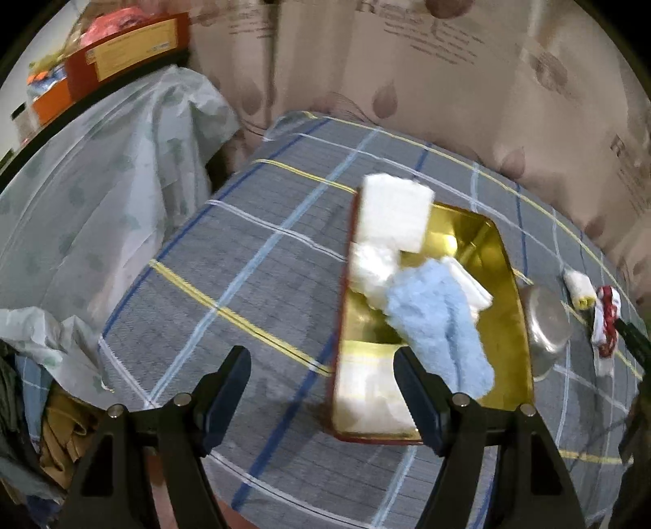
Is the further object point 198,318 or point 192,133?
point 192,133

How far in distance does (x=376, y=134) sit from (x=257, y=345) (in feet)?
1.43

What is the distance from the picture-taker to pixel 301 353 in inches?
7.99

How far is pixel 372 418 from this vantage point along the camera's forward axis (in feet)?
0.50

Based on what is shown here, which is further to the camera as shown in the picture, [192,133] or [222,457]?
[192,133]

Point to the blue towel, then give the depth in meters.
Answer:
(440, 326), 0.162 meters

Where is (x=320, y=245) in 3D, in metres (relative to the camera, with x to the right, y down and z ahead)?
(-0.001, -0.037, 0.263)

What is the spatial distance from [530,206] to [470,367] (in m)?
0.43

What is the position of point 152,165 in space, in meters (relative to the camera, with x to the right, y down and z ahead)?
(-0.422, -0.287, 0.469)

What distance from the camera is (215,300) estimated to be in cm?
22.1

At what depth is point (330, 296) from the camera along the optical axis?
233mm

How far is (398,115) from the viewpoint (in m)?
0.41

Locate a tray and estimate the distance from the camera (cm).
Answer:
(505, 326), 19.9 cm

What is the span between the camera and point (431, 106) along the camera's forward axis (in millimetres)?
360

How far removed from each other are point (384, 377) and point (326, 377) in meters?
0.05

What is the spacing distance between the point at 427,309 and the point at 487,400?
0.427ft

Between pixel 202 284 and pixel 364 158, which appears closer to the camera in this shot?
pixel 202 284

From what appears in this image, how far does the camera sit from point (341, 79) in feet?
1.30

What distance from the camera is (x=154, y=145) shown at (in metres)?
0.46

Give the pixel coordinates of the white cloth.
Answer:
(606,326)
